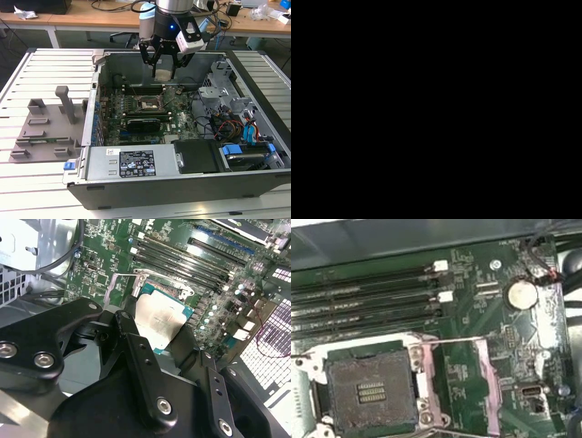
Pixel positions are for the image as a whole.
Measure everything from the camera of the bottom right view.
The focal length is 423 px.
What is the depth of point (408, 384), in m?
0.296
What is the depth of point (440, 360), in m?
0.300
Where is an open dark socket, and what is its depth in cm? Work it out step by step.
Position in the image: (371, 397)
Endpoints: (329, 396), (414, 389)
Span in the image = √((414 − 329)² + (396 − 389)²) = 85 px
Actual span ≈ 6.0 cm
Depth = focal length × actual span ÷ span in the image = 423 × 6.0 ÷ 85 = 29.9 cm
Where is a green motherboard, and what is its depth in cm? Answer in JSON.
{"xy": [530, 418], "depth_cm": 30.2}
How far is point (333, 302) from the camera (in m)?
0.296
